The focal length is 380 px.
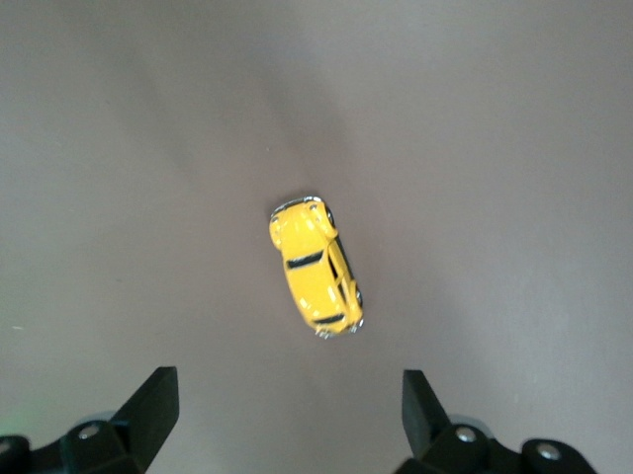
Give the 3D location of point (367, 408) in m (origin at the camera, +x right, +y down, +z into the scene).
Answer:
(0.043, 0.150, 0.337)

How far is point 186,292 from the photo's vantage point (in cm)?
33.7

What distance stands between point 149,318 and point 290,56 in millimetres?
258

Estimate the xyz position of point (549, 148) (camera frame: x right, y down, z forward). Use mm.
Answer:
(153, -60, 252)

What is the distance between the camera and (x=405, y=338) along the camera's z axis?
311mm

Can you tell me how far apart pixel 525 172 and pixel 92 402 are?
1.503 ft

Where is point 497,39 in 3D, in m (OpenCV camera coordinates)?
(0.113, -0.126, 0.240)

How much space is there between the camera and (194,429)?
38.2 centimetres

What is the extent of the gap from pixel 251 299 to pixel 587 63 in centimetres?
29.1

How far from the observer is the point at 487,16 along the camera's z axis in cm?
23.8

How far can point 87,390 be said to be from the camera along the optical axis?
0.394 metres

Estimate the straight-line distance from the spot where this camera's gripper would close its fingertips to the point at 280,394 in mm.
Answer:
205

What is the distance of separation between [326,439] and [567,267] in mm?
253

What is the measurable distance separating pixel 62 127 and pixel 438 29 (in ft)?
0.986

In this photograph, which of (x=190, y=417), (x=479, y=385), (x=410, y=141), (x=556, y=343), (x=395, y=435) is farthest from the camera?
(x=190, y=417)

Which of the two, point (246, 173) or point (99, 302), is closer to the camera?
point (246, 173)

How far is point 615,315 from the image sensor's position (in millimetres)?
275

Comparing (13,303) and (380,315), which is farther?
(13,303)

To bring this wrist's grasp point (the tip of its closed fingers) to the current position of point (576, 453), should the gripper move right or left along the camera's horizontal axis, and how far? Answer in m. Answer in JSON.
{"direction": "right", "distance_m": 0.075}

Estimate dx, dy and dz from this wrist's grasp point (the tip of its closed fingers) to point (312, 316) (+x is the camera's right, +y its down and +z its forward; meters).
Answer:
(0.006, -0.002, 0.121)

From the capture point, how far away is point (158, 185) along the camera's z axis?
31.2 centimetres

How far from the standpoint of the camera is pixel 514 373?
0.302 metres

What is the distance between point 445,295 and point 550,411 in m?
0.131

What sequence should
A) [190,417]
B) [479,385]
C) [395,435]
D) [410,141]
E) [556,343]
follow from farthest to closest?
1. [190,417]
2. [395,435]
3. [479,385]
4. [556,343]
5. [410,141]

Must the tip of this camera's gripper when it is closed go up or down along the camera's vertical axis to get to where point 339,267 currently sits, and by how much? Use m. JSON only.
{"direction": "up", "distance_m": 0.039}

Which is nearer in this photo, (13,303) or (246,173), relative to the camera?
(246,173)

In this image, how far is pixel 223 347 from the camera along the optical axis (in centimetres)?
34.7
